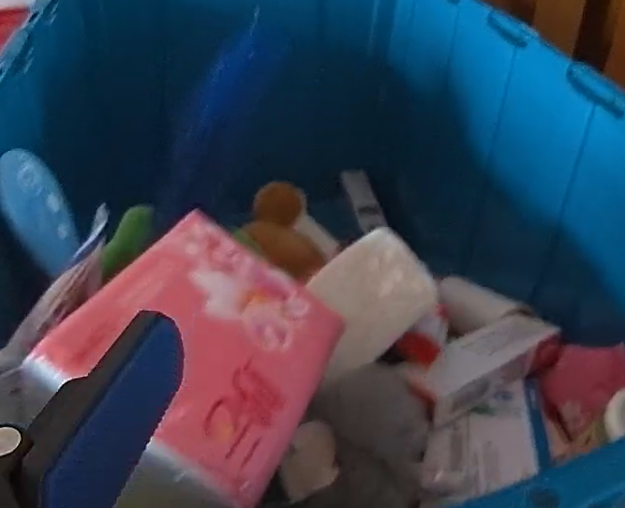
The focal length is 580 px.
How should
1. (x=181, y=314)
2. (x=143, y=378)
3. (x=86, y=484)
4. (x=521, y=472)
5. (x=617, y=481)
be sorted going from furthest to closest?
1. (x=521, y=472)
2. (x=181, y=314)
3. (x=617, y=481)
4. (x=143, y=378)
5. (x=86, y=484)

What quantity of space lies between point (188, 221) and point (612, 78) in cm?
73.3

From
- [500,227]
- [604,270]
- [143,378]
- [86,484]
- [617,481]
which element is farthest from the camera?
[500,227]

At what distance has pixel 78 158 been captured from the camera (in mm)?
489

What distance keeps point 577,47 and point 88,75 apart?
65.9 cm

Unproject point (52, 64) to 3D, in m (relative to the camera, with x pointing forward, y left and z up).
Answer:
(0.412, 0.213, 0.138)

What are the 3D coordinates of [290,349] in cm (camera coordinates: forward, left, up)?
(21.8, 0.9, -3.6)

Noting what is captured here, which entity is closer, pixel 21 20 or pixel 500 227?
pixel 500 227

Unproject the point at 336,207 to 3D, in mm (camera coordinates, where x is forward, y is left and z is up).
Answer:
(699, -29, 56)

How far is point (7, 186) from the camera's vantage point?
269mm

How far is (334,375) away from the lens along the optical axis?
0.890ft

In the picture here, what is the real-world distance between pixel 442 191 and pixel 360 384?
0.32 m

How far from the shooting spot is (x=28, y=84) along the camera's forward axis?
34.9 cm

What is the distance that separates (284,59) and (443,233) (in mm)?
251

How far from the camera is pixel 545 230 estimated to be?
398 millimetres

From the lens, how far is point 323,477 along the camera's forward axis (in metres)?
0.23

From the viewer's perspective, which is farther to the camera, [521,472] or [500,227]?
[500,227]

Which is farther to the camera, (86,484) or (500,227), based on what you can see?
(500,227)

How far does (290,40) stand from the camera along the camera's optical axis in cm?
59.2

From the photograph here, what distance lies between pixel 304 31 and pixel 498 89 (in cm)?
24.5

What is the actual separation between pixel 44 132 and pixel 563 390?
15.24 inches

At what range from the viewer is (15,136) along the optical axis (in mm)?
315

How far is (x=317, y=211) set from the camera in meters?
0.70
